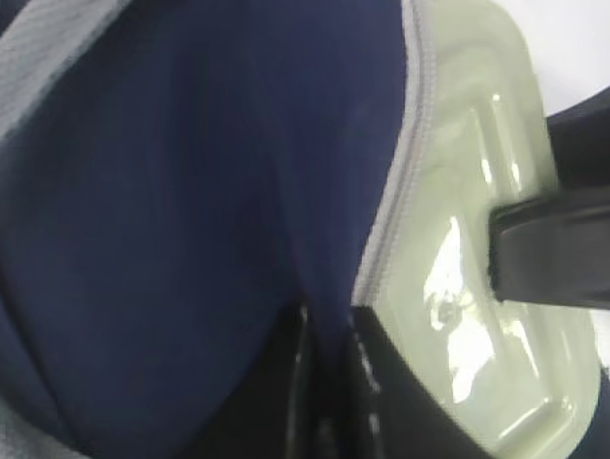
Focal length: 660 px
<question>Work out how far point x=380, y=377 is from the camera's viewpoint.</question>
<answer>92 millimetres</answer>
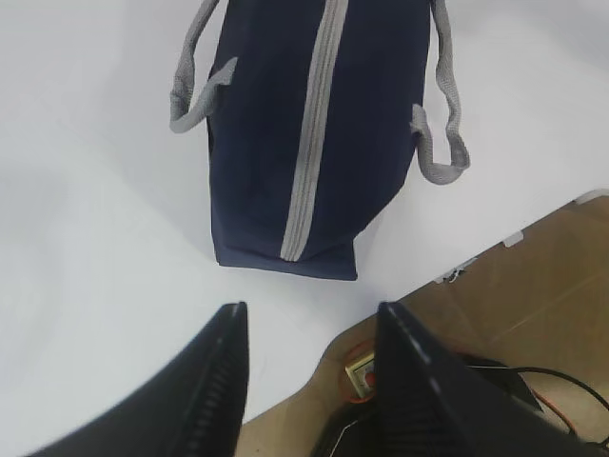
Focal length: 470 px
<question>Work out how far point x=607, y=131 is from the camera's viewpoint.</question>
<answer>521 millimetres</answer>
